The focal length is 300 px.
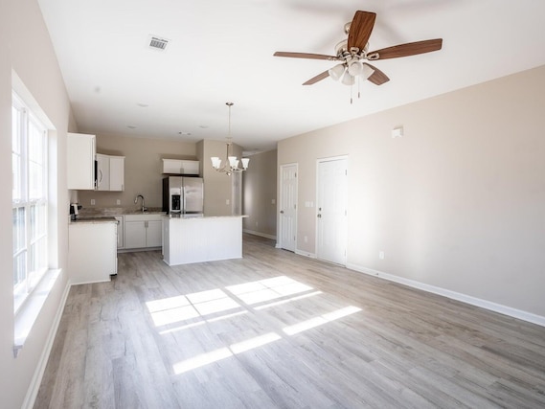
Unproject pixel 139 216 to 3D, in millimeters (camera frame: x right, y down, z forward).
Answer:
(-3078, 287, 6994)

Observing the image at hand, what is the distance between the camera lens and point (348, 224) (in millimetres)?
5643

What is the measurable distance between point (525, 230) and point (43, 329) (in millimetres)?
4797

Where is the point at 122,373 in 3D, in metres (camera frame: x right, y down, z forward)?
(-1.13, 1.27, 2.27)

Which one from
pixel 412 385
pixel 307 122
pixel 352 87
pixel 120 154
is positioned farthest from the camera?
pixel 120 154

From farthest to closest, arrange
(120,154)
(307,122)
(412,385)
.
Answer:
1. (120,154)
2. (307,122)
3. (412,385)

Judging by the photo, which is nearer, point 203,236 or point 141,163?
point 203,236

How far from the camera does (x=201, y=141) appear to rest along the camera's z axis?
775 cm

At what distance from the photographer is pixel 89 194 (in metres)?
7.02

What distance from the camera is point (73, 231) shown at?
444 cm

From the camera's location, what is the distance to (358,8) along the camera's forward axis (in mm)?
2305

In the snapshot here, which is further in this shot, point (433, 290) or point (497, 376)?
point (433, 290)

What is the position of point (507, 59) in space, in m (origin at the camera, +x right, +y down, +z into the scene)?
(2.41, -1.49, 3.12)

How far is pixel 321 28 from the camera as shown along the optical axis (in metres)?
2.60

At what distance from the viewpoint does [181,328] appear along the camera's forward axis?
3.04 meters

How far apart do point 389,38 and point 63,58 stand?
3255mm

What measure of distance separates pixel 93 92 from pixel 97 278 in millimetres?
2707

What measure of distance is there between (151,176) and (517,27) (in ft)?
24.0

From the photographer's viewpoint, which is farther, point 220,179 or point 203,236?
point 220,179

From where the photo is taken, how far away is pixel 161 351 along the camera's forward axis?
260 centimetres

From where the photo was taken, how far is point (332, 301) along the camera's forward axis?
12.6ft

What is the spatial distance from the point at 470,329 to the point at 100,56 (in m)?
4.73

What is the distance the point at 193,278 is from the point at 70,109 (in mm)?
3311
